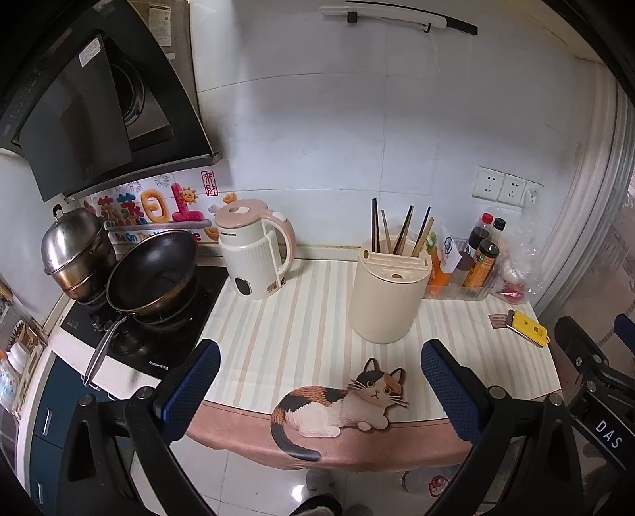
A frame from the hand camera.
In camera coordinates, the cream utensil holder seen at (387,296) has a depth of 17 in.
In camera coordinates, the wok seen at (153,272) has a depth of 25 in.
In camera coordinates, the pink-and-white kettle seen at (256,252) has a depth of 22 in.
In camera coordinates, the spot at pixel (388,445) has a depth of 14 in.
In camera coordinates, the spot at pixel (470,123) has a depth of 17 in.
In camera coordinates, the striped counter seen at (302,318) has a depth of 24 in.
